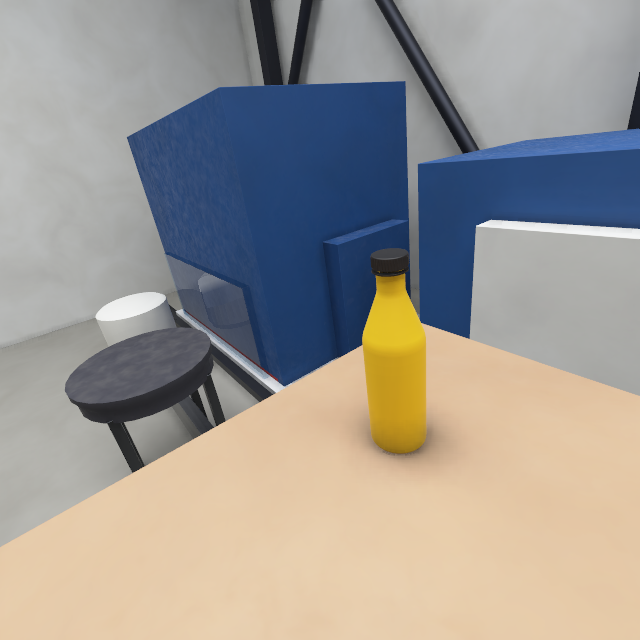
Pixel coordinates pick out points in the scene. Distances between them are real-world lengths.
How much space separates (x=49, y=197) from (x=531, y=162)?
3.110 metres

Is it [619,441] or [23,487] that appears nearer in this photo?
[619,441]

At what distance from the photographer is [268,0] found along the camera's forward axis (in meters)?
2.680

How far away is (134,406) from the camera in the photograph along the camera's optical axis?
98.4 cm

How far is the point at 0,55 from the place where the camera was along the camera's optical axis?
7.504 feet

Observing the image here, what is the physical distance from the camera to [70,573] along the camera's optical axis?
263 mm

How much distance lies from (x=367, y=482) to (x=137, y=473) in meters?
0.221

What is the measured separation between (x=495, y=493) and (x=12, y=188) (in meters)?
3.356

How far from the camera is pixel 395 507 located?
27.6 cm

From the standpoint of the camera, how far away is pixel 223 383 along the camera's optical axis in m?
1.864

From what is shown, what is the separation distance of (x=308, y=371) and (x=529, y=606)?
1.501m

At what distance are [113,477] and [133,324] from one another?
2.944ft

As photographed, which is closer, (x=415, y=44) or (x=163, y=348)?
(x=163, y=348)

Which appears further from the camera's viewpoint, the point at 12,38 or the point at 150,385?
the point at 12,38

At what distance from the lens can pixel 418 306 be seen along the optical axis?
237.8cm

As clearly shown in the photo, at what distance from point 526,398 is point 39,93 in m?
3.406

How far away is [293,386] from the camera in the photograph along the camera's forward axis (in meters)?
0.436

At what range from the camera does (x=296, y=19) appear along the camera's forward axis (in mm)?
2598

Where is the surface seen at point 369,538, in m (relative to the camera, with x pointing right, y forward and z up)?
(0.036, 0.257, -0.158)

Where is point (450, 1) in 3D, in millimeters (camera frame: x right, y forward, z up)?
(652, 1774, 1591)

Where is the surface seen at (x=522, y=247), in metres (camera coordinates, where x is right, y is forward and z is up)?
(0.509, 0.892, 0.182)

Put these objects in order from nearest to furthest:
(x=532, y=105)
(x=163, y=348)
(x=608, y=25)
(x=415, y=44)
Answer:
1. (x=163, y=348)
2. (x=608, y=25)
3. (x=532, y=105)
4. (x=415, y=44)

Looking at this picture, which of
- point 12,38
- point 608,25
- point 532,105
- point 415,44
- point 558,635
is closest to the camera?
point 558,635
